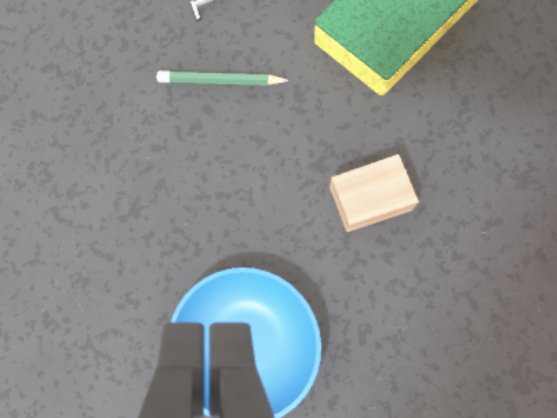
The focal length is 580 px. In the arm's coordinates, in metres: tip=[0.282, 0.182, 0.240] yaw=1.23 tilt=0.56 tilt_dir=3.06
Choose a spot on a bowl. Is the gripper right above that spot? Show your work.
Bowl: at (272, 329)
Going straight down, the gripper lands at: (273, 340)
Error right in the image ≈ -0.001 m
Error up in the image ≈ 0.008 m
Image right, in the arm's axes = (cos(yaw), sin(yaw)) = (cos(1.23), sin(1.23)) = (0.334, 0.942)
Image up, in the arm's axes = (-sin(yaw), cos(yaw)) = (-0.942, 0.334)
Move = error right · image right + error up · image up = -0.001 · (0.334, 0.942) + 0.008 · (-0.942, 0.334) = (-0.008, 0.002) m
Goal = tip + move = (0.282, 0.182) + (-0.008, 0.002) = (0.274, 0.184) m
Length of the move = √((-0.008)² + 0.002²) = 0.008 m
Lined up (within 0.02 m)? 0.008 < 0.02, so yes
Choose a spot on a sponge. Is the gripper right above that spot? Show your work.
Sponge: at (396, 17)
Going straight down, the gripper lands at: (273, 340)
Error right in the image ≈ 0.095 m
Error up in the image ≈ 0.227 m
Image right, in the arm's axes = (cos(yaw), sin(yaw)) = (cos(1.23), sin(1.23)) = (0.334, 0.942)
Image up, in the arm's axes = (-sin(yaw), cos(yaw)) = (-0.942, 0.334)
Move = error right · image right + error up · image up = 0.095 · (0.334, 0.942) + 0.227 · (-0.942, 0.334) = (-0.182, 0.165) m
Goal = tip + move = (0.282, 0.182) + (-0.182, 0.165) = (0.100, 0.347) m
Length of the move = √((-0.182)² + 0.165²) = 0.246 m
Lined up (within 0.02 m)? 0.246 ≥ 0.02, so no
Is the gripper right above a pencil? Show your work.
Pencil: at (218, 77)
Going straight down, the gripper lands at: (273, 340)
Error right in the image ≈ -0.038 m
Error up in the image ≈ 0.202 m
Image right, in the arm's axes = (cos(yaw), sin(yaw)) = (cos(1.23), sin(1.23)) = (0.334, 0.942)
Image up, in the arm's axes = (-sin(yaw), cos(yaw)) = (-0.942, 0.334)
Move = error right · image right + error up · image up = -0.038 · (0.334, 0.942) + 0.202 · (-0.942, 0.334) = (-0.203, 0.032) m
Goal = tip + move = (0.282, 0.182) + (-0.203, 0.032) = (0.079, 0.214) m
Length of the move = √((-0.203)² + 0.032²) = 0.206 m
Lined up (within 0.02 m)? 0.206 ≥ 0.02, so no
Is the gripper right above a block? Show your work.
Block: at (372, 193)
Going straight down, the gripper lands at: (273, 340)
Error right in the image ≈ 0.072 m
Error up in the image ≈ 0.098 m
Image right, in the arm's axes = (cos(yaw), sin(yaw)) = (cos(1.23), sin(1.23)) = (0.334, 0.942)
Image up, in the arm's axes = (-sin(yaw), cos(yaw)) = (-0.942, 0.334)
Move = error right · image right + error up · image up = 0.072 · (0.334, 0.942) + 0.098 · (-0.942, 0.334) = (-0.068, 0.101) m
Goal = tip + move = (0.282, 0.182) + (-0.068, 0.101) = (0.214, 0.283) m
Length of the move = √((-0.068)² + 0.101²) = 0.122 m
Lined up (within 0.02 m)? 0.122 ≥ 0.02, so no
